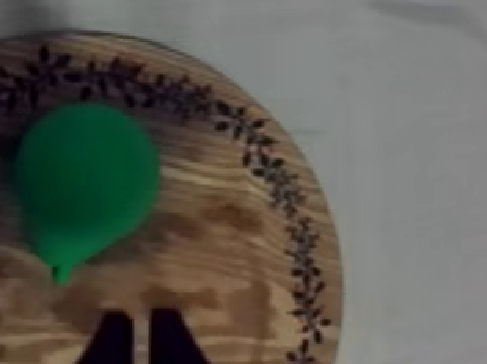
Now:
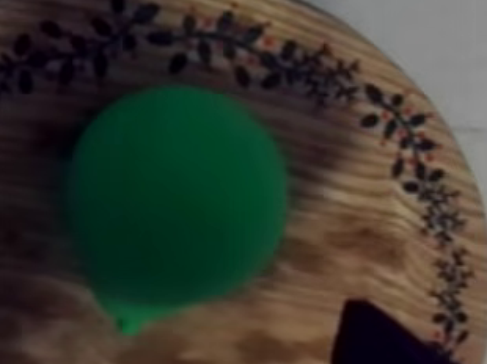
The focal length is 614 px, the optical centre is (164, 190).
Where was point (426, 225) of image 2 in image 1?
[274, 200]
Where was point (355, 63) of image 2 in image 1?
[208, 87]
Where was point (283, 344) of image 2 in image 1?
[176, 295]
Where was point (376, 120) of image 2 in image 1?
[226, 125]
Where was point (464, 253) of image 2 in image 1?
[308, 220]
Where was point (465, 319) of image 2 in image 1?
[319, 272]
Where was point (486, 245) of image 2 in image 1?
[326, 214]
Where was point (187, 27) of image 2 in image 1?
[90, 69]
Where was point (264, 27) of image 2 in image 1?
[142, 66]
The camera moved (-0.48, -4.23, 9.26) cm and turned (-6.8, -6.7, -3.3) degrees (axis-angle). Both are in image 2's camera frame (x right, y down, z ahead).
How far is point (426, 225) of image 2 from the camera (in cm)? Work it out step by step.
In image 1: (274, 200)
Lens distortion: too large to triangulate
Depth ≈ 22.5 cm
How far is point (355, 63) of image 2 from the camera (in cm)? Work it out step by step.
In image 1: (208, 87)
Lens distortion: too large to triangulate
Depth ≈ 20.4 cm
